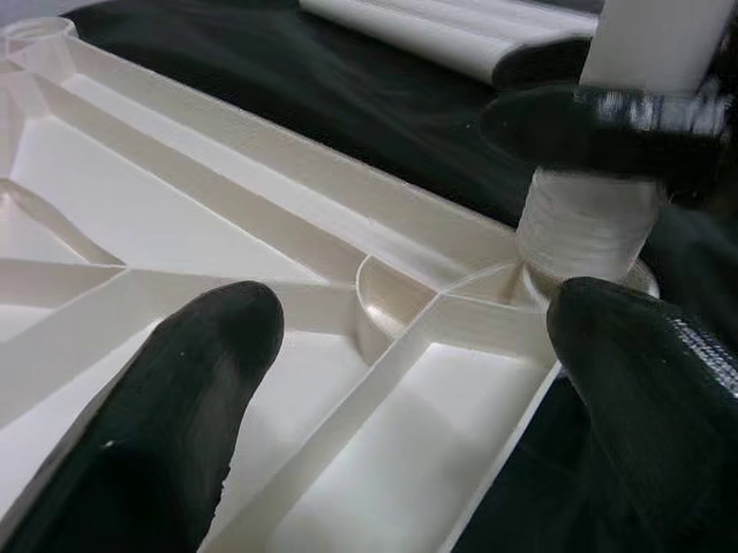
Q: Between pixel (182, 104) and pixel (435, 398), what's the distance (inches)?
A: My estimate is 11.2 in.
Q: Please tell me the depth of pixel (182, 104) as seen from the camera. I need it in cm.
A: About 33.7 cm from the camera.
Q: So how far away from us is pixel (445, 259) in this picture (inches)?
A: That's 9.6 in.
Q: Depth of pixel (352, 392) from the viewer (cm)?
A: Roughly 16.8 cm from the viewpoint.
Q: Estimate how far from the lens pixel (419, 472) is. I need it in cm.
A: I'd say 15.8 cm.
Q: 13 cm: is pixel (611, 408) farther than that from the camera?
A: nope
